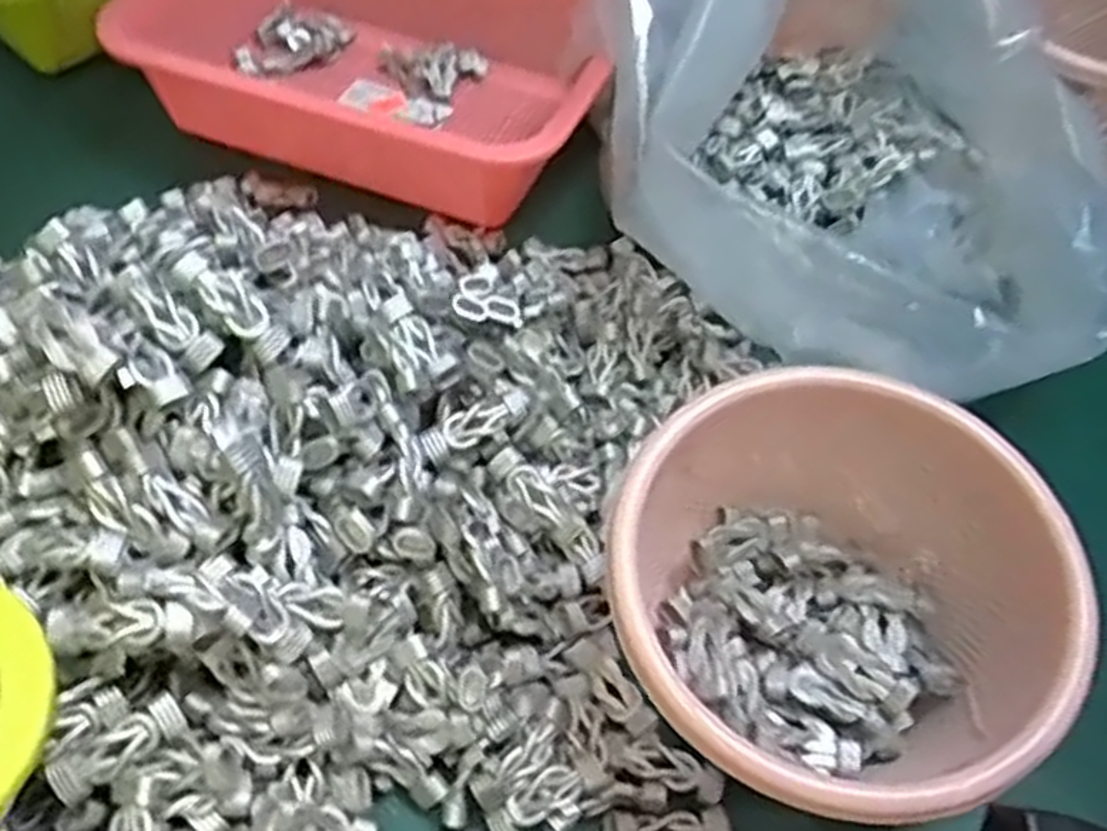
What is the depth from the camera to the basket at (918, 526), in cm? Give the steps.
Edges: (607, 595), (1097, 595)
Real span parallel to the image plane ≈ 17.2 cm
Span in pixels = 1097 - 607 = 490 px
Focal length ≈ 1020 px
Distance = focal length · real span / span in pixels = 1020 · 17.2 / 490 = 35.8 cm
